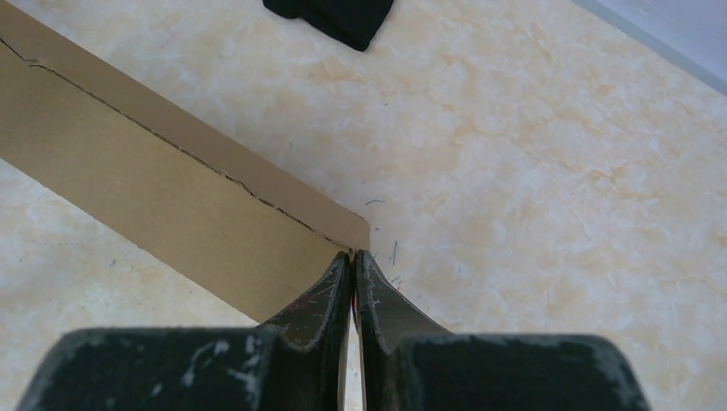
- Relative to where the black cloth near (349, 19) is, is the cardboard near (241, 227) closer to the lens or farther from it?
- Closer
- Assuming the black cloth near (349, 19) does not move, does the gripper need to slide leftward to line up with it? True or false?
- True
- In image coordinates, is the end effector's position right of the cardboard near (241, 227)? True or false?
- True
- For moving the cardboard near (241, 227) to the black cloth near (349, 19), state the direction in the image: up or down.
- Up
